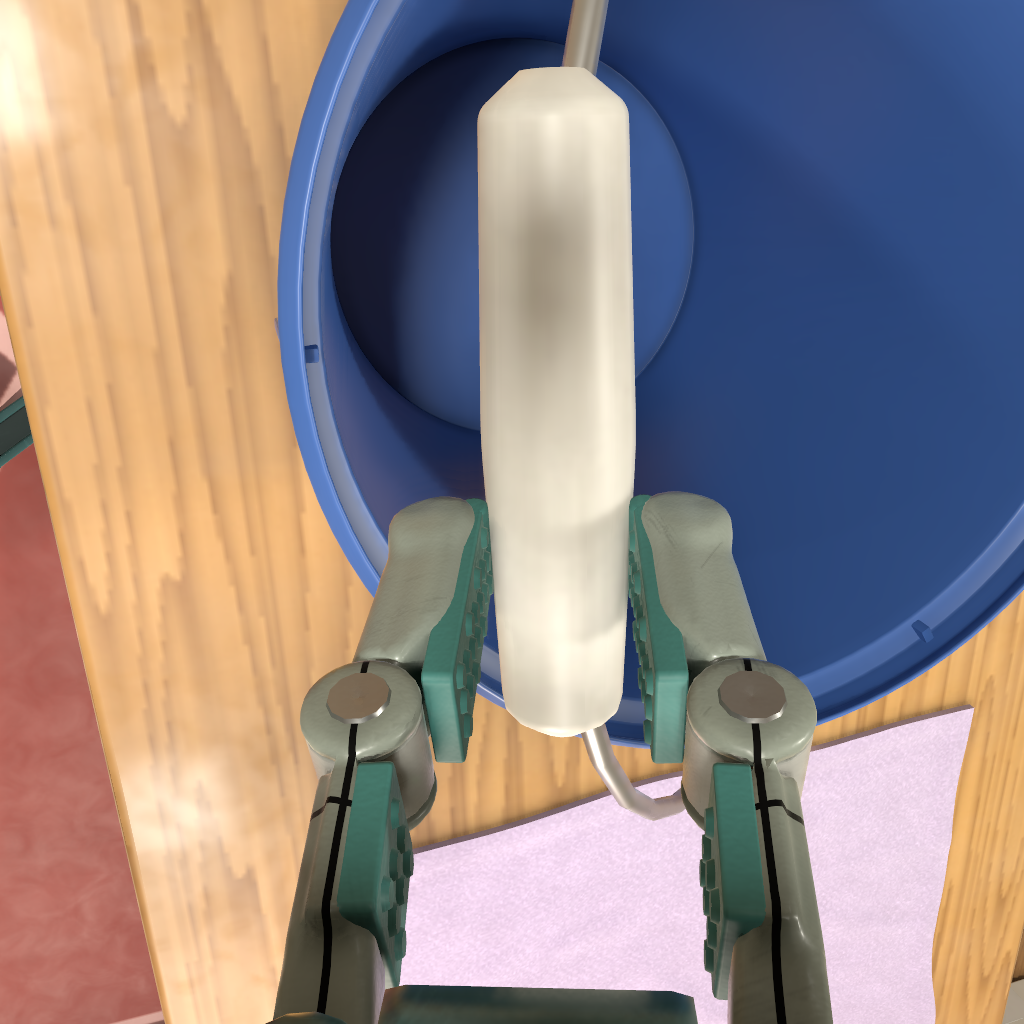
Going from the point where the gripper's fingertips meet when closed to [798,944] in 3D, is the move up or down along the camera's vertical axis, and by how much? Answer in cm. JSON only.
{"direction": "down", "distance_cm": 2.5}

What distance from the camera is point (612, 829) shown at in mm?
528

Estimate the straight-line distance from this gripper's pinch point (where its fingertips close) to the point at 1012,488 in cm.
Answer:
20.3

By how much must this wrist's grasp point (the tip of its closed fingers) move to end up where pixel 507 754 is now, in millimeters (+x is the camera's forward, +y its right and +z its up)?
(373, -9, -121)

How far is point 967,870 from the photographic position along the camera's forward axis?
2.107ft

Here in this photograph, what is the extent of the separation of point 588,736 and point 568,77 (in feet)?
0.324

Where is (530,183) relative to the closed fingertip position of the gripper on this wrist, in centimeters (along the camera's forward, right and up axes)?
(-1.7, -0.4, 4.8)

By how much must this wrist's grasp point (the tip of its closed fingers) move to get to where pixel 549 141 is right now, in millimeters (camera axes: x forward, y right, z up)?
(-19, -2, 52)

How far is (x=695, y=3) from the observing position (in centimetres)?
30.6

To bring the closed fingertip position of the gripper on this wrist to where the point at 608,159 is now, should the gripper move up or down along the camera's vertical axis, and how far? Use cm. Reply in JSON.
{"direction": "up", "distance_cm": 5.1}

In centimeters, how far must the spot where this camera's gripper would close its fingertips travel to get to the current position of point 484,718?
37.5

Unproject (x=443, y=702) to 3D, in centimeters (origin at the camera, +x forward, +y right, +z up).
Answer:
(10.1, -0.8, -2.1)

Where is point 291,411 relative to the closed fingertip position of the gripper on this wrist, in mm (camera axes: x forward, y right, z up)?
(62, -50, 31)

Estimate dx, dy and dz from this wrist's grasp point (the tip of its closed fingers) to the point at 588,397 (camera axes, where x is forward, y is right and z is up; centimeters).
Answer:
(-0.9, 0.3, 2.4)

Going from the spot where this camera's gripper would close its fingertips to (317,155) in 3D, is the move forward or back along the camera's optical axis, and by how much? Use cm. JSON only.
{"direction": "forward", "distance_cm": 4.4}

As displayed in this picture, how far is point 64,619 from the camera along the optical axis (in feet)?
3.918

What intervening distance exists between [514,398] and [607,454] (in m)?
0.014

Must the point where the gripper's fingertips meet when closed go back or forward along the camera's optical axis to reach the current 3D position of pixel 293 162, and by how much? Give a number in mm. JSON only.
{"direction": "forward", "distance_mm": 47}

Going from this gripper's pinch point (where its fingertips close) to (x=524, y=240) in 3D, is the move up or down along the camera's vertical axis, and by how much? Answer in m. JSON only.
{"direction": "up", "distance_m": 0.042}

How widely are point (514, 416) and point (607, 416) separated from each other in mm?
12
